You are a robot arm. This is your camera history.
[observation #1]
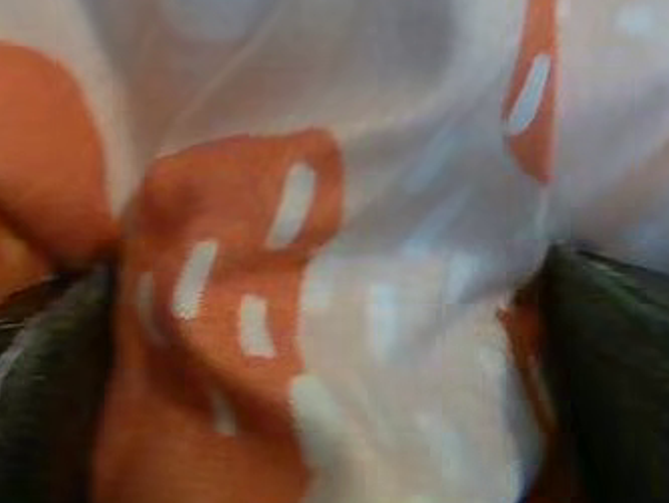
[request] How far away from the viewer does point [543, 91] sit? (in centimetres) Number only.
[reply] 9.1
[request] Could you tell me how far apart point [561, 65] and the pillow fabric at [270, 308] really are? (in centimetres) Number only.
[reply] 4.3
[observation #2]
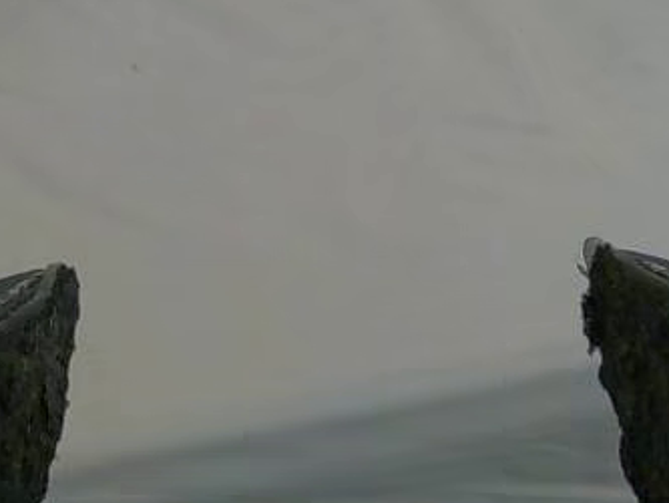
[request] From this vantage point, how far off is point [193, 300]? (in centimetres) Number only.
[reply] 38.4
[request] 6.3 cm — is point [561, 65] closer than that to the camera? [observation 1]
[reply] Nope
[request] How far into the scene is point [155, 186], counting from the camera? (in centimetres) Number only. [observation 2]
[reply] 41.3
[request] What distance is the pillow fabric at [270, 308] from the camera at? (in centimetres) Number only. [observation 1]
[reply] 8.4
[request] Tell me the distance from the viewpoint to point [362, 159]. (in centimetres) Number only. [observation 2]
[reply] 43.1
